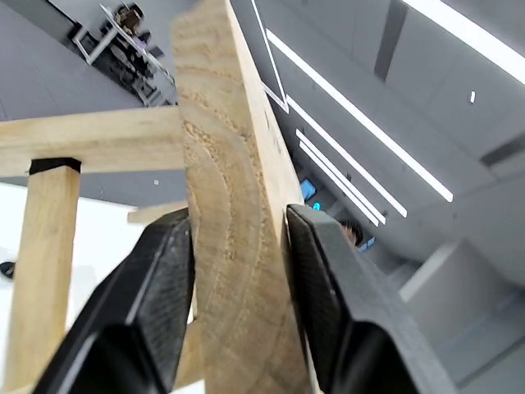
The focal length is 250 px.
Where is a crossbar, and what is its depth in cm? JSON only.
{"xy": [91, 139], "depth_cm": 13.0}
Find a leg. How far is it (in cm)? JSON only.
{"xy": [42, 271], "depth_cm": 12.5}
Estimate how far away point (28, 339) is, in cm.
11.8
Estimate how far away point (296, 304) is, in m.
0.07
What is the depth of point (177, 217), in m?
0.08
